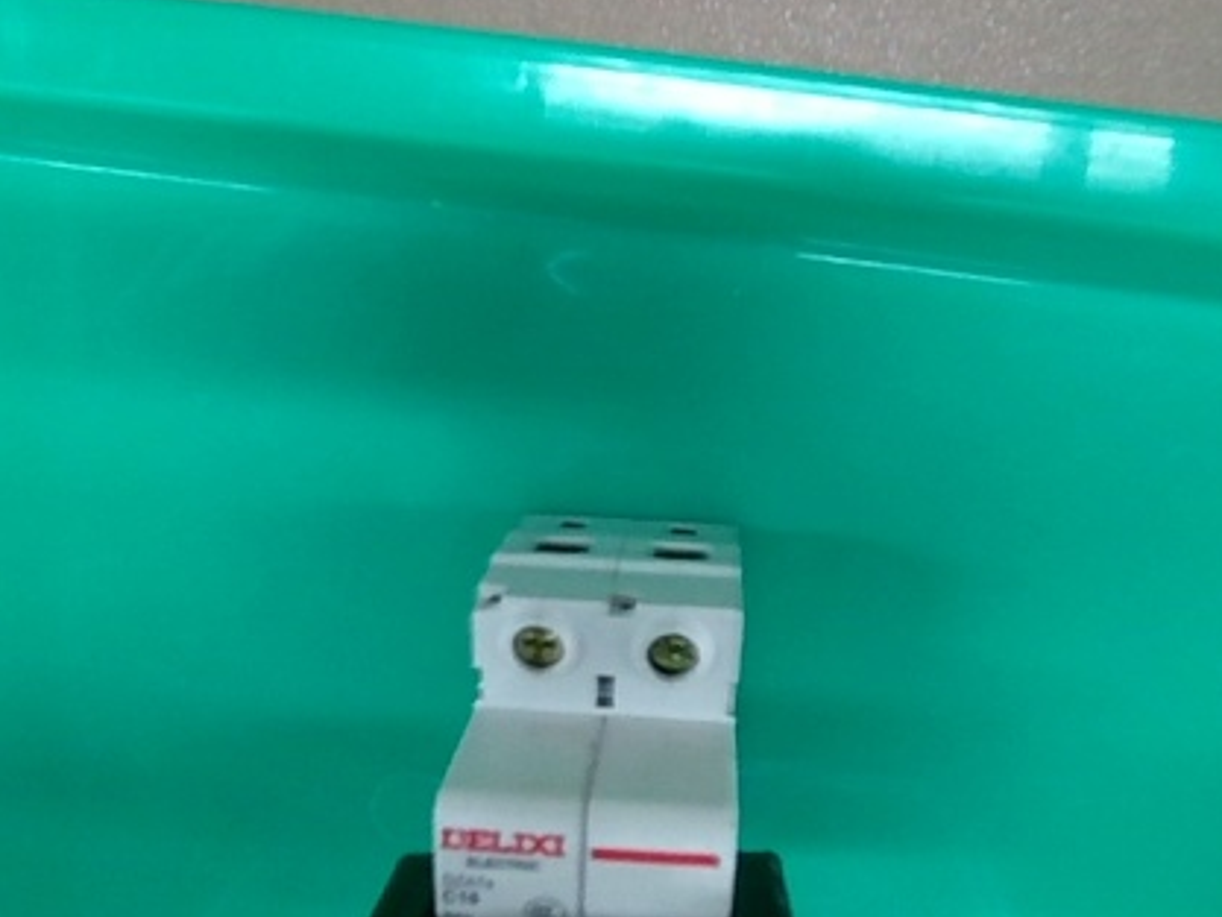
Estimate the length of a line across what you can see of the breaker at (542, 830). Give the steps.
Physical size: about 3.5 cm
Opposite edges: (438, 825), (737, 840)
Apparent size = sqrt((737 - 438)^2 + (840 - 825)^2) = 299 px
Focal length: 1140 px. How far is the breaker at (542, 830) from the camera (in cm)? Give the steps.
Distance = focal length * physical size / apparent size = 1140 * 3.5 / 299 = 13.3 cm
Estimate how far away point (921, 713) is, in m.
0.195
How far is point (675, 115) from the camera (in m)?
0.144
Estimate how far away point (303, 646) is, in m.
0.199
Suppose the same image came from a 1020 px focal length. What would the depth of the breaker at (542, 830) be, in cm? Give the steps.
Distance = focal length * physical size / apparent size = 1020 * 3.5 / 299 = 11.9 cm
